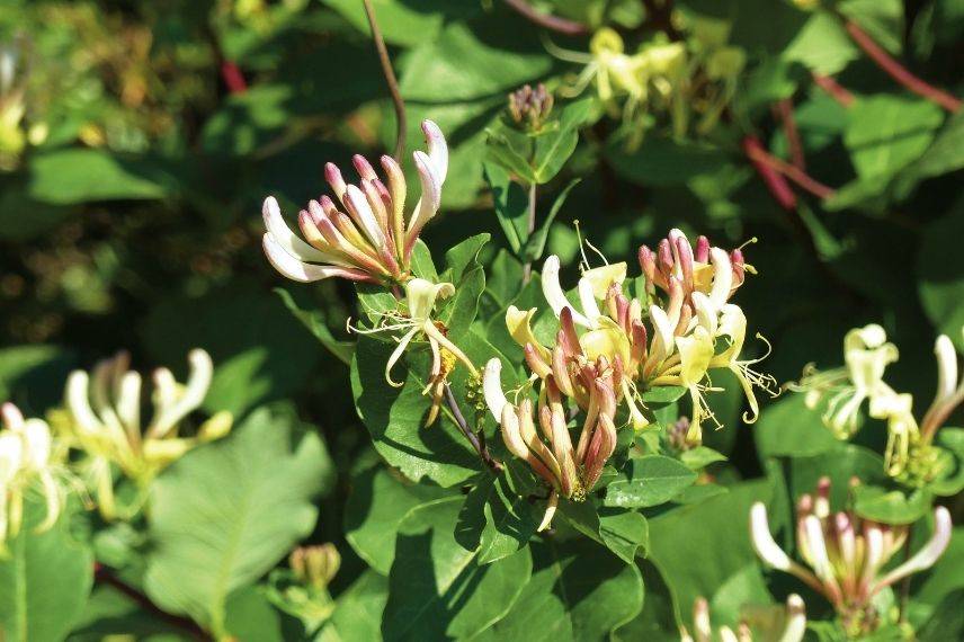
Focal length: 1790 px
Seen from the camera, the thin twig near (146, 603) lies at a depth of 568 mm.
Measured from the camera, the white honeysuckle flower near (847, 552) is 478 mm away.
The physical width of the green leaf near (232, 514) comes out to 44 mm.
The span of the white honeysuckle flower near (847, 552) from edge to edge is 49 mm.
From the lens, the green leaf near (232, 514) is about 558 mm away.
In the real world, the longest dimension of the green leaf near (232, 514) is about 71 mm.
